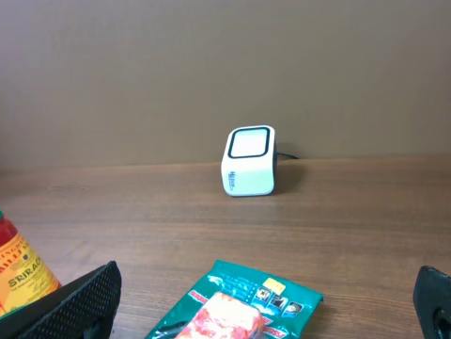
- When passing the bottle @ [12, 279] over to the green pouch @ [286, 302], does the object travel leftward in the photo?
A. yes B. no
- B
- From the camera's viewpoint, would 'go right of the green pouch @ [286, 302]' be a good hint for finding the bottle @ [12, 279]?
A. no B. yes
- A
